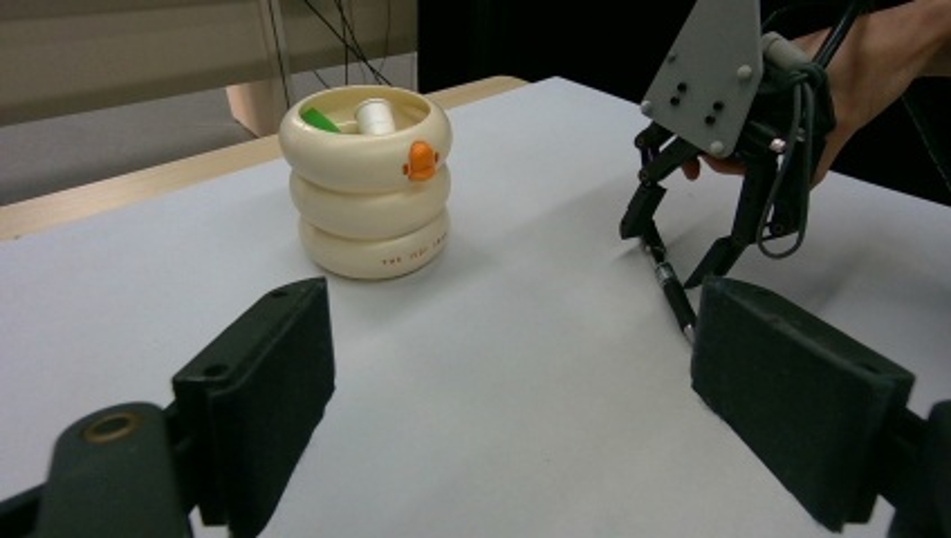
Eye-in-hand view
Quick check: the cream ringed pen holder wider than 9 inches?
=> no
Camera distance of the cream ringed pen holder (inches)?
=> 10.3
